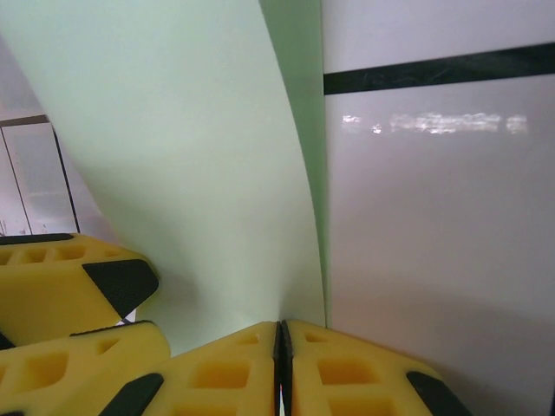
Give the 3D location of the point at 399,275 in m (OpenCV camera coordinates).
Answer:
(0.024, 0.012, 0.067)

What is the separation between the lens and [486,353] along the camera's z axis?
60mm

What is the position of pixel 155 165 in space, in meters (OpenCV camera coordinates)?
(-0.039, -0.014, 0.108)

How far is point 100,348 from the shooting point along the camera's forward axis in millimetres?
90

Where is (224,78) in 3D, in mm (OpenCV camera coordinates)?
(-12, -31, 80)

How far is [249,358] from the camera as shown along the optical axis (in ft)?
0.227

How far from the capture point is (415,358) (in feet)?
0.228

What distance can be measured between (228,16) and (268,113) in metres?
0.023

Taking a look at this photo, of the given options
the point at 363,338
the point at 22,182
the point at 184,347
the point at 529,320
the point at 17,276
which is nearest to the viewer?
the point at 529,320

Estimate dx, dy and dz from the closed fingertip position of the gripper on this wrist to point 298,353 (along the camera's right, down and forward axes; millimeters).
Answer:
(2, -5, -23)

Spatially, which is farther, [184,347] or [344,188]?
[184,347]

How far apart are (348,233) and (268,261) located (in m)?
0.025

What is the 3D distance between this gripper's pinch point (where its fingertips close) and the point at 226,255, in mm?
28

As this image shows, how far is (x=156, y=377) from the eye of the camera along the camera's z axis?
6.2 centimetres

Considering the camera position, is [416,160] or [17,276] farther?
[17,276]

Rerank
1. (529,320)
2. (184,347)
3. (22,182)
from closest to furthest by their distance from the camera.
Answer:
1. (529,320)
2. (184,347)
3. (22,182)

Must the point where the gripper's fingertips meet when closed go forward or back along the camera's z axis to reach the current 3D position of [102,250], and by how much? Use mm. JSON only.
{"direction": "forward", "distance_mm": 37}

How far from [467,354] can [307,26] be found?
69mm

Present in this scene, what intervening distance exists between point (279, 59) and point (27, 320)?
0.384 feet

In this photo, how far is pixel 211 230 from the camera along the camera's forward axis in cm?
9.9

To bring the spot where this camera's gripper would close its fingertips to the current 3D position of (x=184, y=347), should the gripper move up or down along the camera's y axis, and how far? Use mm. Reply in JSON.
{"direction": "down", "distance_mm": 20}

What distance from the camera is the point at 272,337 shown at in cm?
7.8

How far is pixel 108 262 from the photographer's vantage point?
0.122 m

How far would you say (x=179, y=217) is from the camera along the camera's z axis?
4.24 inches

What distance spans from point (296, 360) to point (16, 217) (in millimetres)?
289

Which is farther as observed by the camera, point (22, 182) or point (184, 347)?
point (22, 182)

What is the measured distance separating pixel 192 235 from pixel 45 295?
0.057 m
